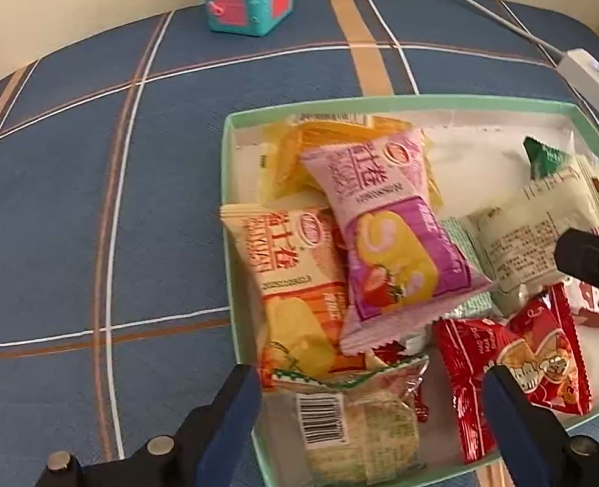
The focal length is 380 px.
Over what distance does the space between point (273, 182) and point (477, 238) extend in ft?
0.381

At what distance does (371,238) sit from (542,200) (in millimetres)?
97

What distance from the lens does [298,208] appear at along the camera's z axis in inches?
7.25

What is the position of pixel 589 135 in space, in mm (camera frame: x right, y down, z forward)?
(237, -99, 237)

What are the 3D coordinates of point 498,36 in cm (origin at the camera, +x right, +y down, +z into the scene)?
(21.2, -24.5, 33.7)

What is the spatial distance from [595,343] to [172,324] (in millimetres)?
264

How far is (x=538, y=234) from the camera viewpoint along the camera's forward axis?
0.158 metres

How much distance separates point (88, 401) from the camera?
18.4 centimetres

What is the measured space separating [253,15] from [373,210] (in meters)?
0.275

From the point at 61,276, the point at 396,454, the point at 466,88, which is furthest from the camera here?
the point at 466,88

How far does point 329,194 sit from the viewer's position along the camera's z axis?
6.69 inches

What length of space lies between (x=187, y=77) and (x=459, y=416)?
1.059 feet

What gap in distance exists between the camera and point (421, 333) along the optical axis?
0.167 metres

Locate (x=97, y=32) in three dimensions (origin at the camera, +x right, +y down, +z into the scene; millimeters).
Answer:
(-270, -269, 374)

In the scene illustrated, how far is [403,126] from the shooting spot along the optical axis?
0.676ft

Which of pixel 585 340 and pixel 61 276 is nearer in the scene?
pixel 585 340

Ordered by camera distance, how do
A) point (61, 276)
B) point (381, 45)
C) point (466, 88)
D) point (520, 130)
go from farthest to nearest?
point (381, 45), point (466, 88), point (520, 130), point (61, 276)

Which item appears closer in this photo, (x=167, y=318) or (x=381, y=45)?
(x=167, y=318)

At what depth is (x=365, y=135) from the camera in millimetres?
196

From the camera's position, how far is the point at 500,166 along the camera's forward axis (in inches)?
9.65

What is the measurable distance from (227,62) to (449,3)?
0.286 meters

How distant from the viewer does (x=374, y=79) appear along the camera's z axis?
28.7 cm
